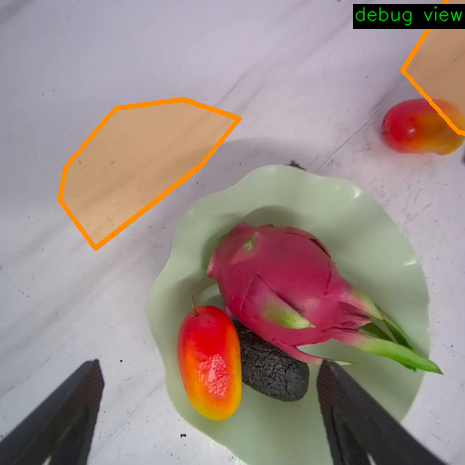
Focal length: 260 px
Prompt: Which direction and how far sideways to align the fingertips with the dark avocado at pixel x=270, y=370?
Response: Right: 4.9 centimetres.

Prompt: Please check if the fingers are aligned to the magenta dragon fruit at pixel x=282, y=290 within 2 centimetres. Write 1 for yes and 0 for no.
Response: 0

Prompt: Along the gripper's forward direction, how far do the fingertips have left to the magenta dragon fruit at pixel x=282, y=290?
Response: About 8.4 centimetres.

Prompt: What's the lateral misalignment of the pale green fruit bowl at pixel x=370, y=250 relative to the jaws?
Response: Right: 14.2 centimetres.

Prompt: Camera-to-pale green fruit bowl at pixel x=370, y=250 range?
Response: About 23.1 centimetres.

